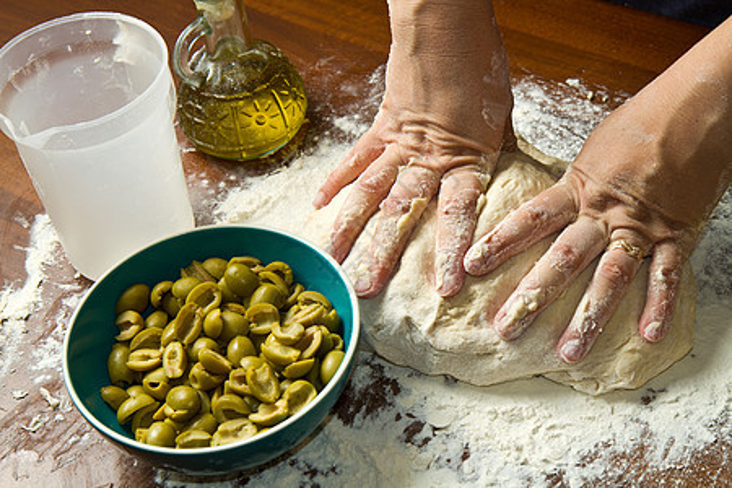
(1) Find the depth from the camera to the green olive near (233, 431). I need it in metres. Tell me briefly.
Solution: Close to 0.742 meters.
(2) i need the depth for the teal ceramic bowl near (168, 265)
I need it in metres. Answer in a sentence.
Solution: It's roughly 0.833 meters from the lens.
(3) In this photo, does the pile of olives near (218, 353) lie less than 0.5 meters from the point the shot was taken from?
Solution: No.
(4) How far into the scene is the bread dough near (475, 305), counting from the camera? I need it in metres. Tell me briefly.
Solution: Estimated at 0.814 meters.
